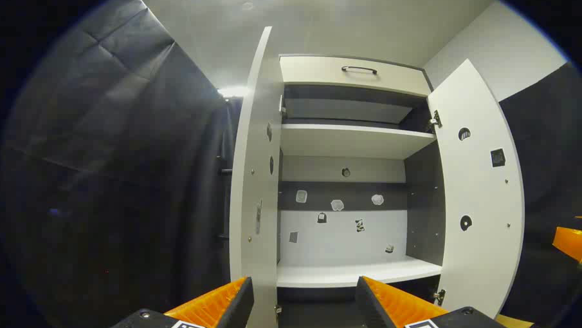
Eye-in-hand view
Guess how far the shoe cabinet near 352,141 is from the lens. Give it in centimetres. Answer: Close to 60.1 centimeters.
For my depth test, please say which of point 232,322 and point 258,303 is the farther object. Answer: Point 258,303.
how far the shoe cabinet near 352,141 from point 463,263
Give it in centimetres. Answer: Somewhere around 49.4 centimeters.
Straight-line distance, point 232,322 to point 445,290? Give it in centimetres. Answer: About 54.2 centimeters.
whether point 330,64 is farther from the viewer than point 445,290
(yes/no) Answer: Yes.
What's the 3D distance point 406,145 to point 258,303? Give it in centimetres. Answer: The distance is about 62.0 centimeters.
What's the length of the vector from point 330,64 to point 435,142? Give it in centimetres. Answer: Straight line: 43.2 centimeters.
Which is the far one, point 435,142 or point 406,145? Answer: It's point 406,145.
